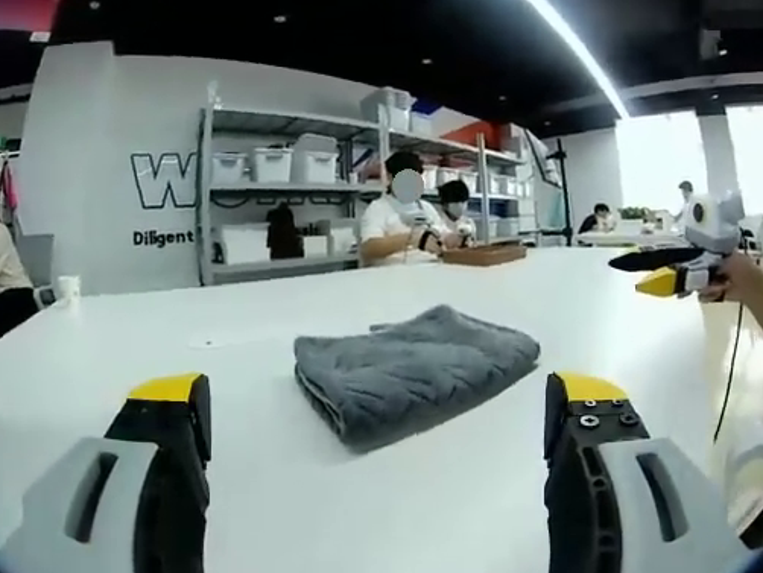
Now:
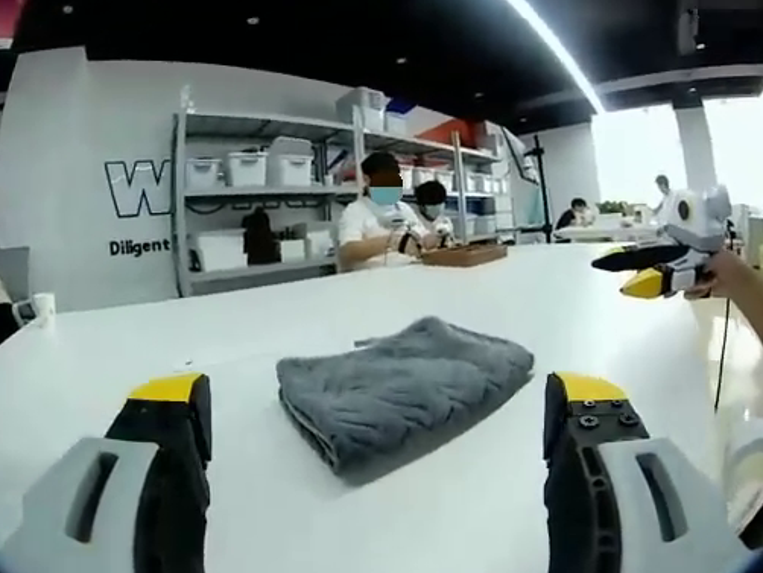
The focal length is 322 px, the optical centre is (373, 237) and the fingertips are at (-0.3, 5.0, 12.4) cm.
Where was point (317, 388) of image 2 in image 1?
[329, 364]
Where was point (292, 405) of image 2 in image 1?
[305, 377]
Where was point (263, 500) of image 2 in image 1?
[271, 462]
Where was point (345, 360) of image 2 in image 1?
[359, 342]
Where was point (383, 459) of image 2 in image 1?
[388, 429]
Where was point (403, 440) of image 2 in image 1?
[406, 412]
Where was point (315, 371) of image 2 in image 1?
[329, 349]
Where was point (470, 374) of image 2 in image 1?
[475, 358]
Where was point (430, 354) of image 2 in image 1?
[440, 340]
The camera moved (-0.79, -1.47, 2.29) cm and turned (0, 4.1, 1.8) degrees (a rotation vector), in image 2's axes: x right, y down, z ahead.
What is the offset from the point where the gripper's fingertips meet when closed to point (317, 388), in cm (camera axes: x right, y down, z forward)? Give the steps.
Same point in image 1: (329, 364)
Lens distortion: too large to triangulate
Depth by eye ≈ 28.5 cm
Right of the camera ≈ -5.4 cm
Down from the camera ≈ 14.7 cm
From the fingertips = (right, down, depth) - fingertips = (-5.4, 14.7, 28.5) - (-0.3, 5.0, 12.4) = (-5.1, 9.7, 16.1) cm
Between the fingers? no
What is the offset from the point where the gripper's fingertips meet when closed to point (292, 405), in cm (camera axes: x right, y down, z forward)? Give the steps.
Same point in image 1: (305, 377)
Lens distortion: too large to triangulate
Depth by eye ≈ 26.5 cm
Right of the camera ≈ -7.5 cm
Down from the camera ≈ 15.7 cm
From the fingertips = (right, down, depth) - fingertips = (-7.5, 15.7, 26.5) - (-0.3, 5.0, 12.4) = (-7.2, 10.7, 14.1) cm
Between the fingers? no
